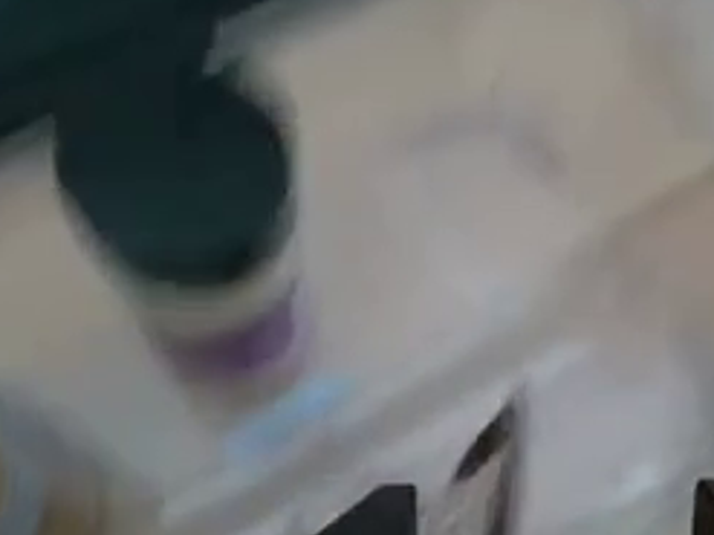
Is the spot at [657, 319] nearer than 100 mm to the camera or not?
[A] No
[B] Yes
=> [A] No
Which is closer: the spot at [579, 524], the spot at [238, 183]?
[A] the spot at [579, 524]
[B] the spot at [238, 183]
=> [B] the spot at [238, 183]
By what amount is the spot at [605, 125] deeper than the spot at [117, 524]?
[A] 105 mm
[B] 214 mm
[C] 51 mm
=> [C] 51 mm
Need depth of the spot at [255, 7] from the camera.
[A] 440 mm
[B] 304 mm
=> [B] 304 mm
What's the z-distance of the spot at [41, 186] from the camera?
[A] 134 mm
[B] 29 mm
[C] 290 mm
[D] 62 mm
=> [C] 290 mm
